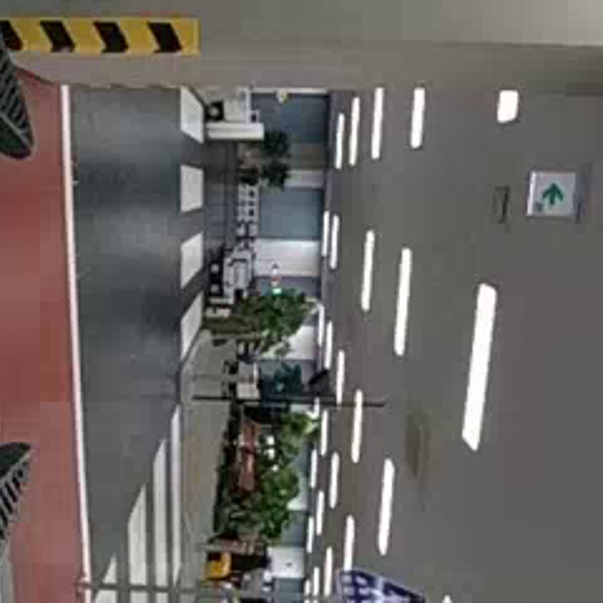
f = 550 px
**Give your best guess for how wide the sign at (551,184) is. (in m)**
0.227 meters.

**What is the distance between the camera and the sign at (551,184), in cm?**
278.2 centimeters.

